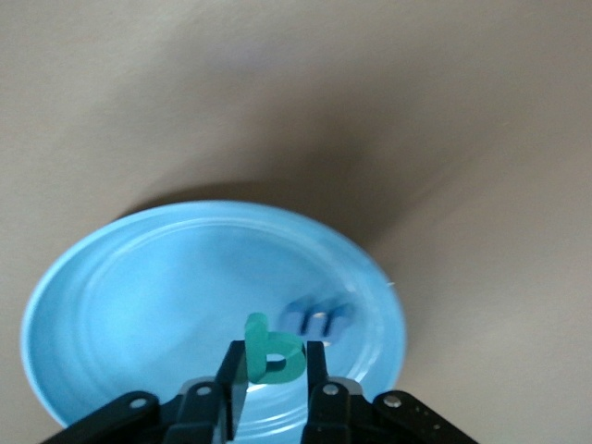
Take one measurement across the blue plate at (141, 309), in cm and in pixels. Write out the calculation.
Real size: about 17.7 cm
Opposite edges: (23, 323), (392, 290)
Size in the image = sqrt((392 - 23)^2 + (323 - 290)^2) = 370 px
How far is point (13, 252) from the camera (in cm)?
18.0
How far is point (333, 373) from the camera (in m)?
0.227
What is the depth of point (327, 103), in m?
0.165
